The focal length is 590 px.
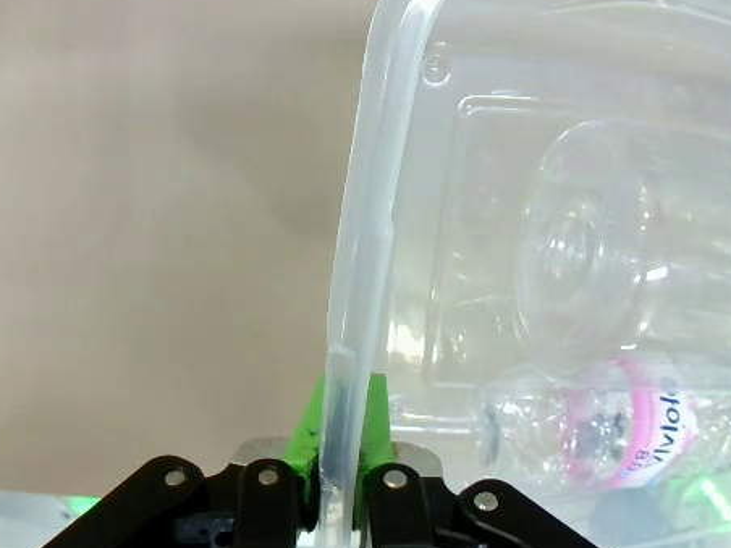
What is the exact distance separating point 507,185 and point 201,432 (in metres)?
0.222

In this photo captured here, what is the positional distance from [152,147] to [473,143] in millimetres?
161

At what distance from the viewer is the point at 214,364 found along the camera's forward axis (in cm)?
31.8

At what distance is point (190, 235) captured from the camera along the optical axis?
29.5 centimetres

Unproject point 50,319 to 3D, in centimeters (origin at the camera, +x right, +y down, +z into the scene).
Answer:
(-17.4, 2.6, 29.3)

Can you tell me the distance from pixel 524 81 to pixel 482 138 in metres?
0.036

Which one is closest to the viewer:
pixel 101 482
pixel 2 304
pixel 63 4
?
pixel 63 4

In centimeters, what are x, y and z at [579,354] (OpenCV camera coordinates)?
(12.3, 4.6, 31.9)

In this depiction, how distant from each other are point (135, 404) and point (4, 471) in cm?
11.2

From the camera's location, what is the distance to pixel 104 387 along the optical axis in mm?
310

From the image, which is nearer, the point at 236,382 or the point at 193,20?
the point at 193,20

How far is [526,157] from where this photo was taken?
0.290 meters

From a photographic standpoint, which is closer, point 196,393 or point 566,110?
point 566,110

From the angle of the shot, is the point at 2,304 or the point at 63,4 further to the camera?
the point at 2,304

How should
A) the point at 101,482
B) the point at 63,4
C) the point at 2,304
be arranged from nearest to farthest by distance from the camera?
the point at 63,4, the point at 2,304, the point at 101,482

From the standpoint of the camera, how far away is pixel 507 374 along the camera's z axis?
32.1cm

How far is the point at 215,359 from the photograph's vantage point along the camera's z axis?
0.317 meters

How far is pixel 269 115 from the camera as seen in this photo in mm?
286

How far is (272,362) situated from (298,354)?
0.015 meters

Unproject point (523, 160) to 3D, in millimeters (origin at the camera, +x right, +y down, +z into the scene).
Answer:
(82, -58, 291)

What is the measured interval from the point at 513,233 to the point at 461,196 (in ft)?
0.118

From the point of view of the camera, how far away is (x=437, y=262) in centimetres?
30.4

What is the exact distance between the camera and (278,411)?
0.333 m
